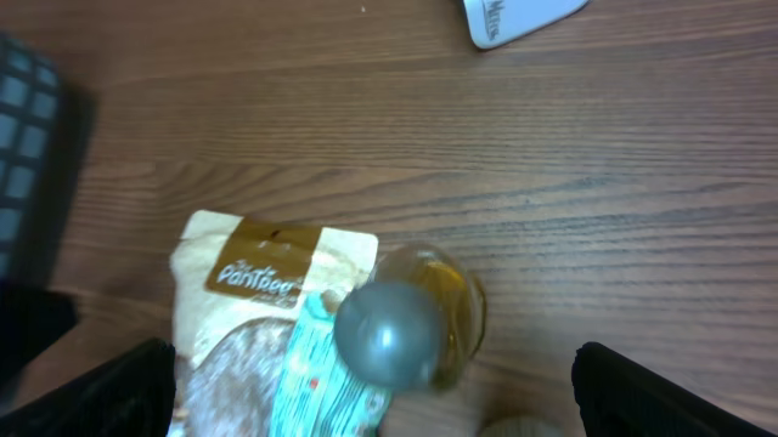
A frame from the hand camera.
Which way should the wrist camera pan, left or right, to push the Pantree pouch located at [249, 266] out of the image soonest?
Right.
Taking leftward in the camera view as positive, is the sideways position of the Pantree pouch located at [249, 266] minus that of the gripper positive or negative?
Positive.
